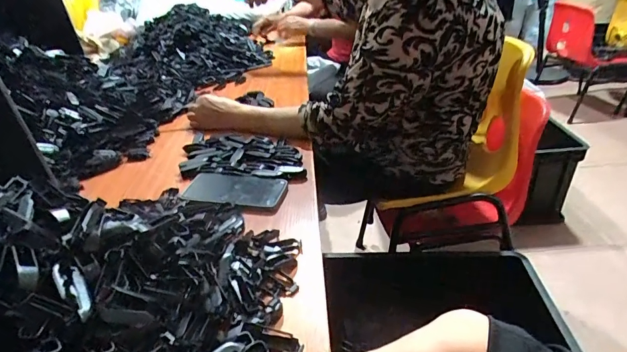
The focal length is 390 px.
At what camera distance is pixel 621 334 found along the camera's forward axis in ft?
3.709

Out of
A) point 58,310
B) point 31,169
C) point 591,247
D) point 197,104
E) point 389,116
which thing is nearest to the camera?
point 58,310

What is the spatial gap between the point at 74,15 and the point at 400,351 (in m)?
2.005

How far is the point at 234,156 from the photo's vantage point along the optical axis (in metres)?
0.715

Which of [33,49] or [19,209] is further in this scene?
[33,49]

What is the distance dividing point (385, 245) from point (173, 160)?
84.2cm

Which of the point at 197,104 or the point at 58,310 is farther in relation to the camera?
the point at 197,104

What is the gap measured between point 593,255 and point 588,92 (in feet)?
4.807

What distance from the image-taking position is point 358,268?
0.911m

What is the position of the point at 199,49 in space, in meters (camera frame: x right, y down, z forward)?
(-0.384, -0.427, 1.296)

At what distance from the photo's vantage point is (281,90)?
1.050 metres

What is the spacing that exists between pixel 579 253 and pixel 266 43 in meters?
1.398

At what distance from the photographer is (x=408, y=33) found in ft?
2.135

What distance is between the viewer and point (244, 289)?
1.414ft

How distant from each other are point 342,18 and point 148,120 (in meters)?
0.649

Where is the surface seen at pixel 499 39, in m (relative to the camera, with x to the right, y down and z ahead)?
(0.380, -0.280, 0.787)

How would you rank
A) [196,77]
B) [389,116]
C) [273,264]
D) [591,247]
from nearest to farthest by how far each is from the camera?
[273,264]
[389,116]
[196,77]
[591,247]

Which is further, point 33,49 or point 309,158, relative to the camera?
point 33,49

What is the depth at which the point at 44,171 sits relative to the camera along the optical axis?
0.626 metres

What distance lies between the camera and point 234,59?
1.296 meters

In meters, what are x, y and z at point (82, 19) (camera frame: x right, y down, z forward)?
(-1.048, -0.708, 1.745)

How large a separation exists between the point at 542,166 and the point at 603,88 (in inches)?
56.94

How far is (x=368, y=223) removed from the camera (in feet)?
4.432
